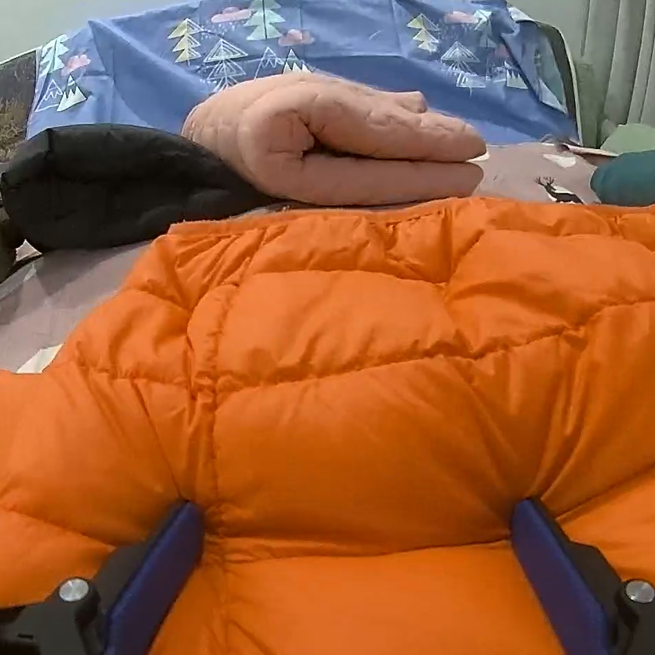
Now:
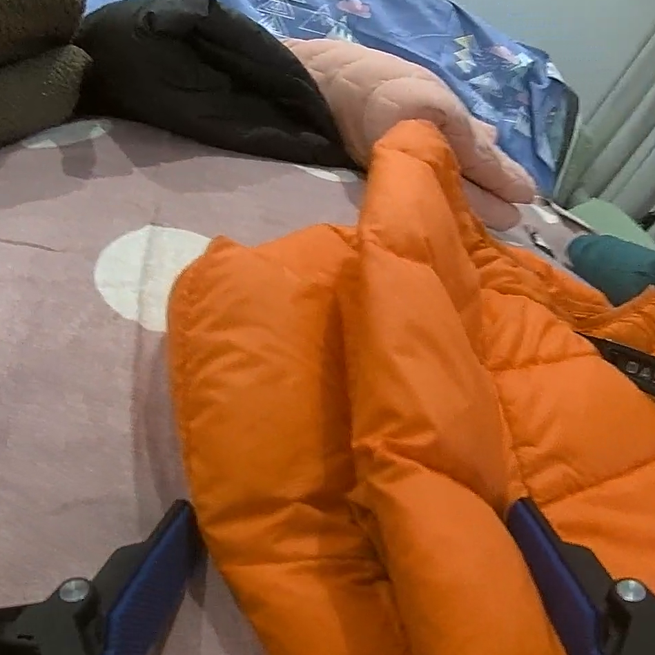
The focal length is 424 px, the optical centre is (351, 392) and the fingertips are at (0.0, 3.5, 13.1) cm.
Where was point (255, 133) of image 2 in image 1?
[145, 219]
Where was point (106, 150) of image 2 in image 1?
[30, 289]
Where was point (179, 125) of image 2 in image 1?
[84, 241]
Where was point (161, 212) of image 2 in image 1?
[53, 333]
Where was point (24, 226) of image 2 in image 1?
out of view
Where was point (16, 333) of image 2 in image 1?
out of view
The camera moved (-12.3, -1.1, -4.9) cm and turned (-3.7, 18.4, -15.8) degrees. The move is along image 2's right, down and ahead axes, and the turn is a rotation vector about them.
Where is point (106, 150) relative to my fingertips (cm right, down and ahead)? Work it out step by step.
Match in image 1: (30, 289)
Lens distortion: too large to triangulate
Estimated depth ≈ 20.7 cm
Right of the camera ≈ -15.9 cm
Down from the camera ≈ -15.7 cm
Offset = (right, down, depth) - fingertips = (-15.9, -15.7, 20.7) - (0.0, 3.5, 13.1) = (-15.9, -19.2, 7.6) cm
Is that point where the fingertips would close? no
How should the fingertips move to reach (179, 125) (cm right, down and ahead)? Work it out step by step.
Match in image 1: (84, 241)
Lens distortion: too large to triangulate
Estimated depth ≈ 23.0 cm
Right of the camera ≈ -11.7 cm
Down from the camera ≈ -18.3 cm
Offset = (right, down, depth) - fingertips = (-11.7, -18.3, 23.0) - (0.0, 3.5, 13.1) = (-11.7, -21.8, 9.9) cm
Is that point where the fingertips would close? no
